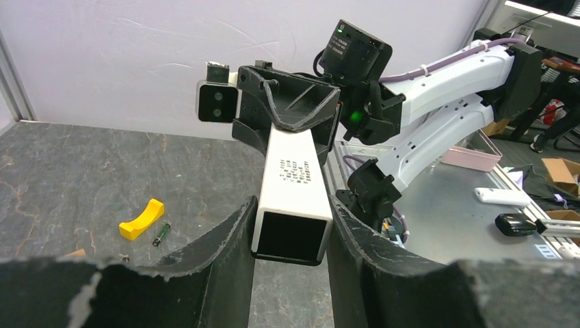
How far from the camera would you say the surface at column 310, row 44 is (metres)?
0.668m.
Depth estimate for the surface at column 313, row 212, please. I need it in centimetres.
10.9cm.
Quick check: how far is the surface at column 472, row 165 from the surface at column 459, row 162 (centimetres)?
4.4cm.
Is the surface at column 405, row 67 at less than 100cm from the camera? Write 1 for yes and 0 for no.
1
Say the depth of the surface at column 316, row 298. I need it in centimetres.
47.4cm.
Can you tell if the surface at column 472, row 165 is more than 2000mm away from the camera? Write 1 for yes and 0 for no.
0
